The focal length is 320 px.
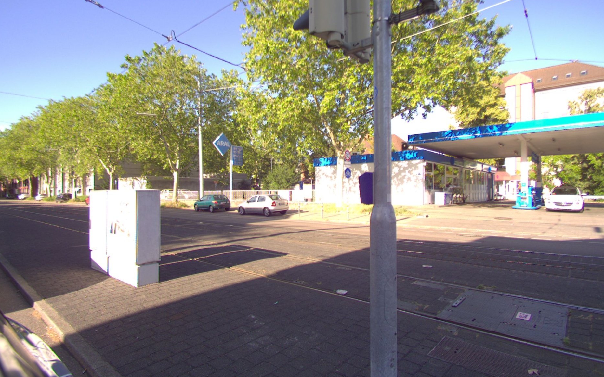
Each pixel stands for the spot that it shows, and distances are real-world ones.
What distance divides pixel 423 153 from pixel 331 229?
1342 cm

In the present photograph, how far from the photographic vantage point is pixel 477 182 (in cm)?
3512

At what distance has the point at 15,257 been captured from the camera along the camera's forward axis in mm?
7108

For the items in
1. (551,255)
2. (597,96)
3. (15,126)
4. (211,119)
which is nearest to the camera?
(551,255)

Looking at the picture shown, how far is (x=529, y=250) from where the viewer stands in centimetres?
746

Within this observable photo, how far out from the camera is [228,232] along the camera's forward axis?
1124 centimetres

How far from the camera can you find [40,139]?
1911 inches

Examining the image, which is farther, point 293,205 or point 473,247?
point 293,205

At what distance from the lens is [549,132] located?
19242 millimetres

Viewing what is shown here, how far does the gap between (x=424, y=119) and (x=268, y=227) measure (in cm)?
1350

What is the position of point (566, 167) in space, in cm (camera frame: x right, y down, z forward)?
(3611, -284, 4506)

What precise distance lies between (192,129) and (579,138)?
3321cm

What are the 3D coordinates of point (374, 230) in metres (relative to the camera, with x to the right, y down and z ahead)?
(2.81, 1.57, 12.58)

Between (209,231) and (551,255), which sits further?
(209,231)

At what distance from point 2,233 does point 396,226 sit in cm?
1588

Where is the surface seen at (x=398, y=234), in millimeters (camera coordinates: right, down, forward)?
(3184, 1479, 10855)

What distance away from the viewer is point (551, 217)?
53.1 feet

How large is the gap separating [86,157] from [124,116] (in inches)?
733

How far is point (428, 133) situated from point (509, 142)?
19.4ft

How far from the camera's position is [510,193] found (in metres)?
48.5

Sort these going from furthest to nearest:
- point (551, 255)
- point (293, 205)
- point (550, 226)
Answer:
point (293, 205) > point (550, 226) > point (551, 255)

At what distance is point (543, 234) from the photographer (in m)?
11.4

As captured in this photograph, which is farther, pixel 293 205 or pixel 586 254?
pixel 293 205
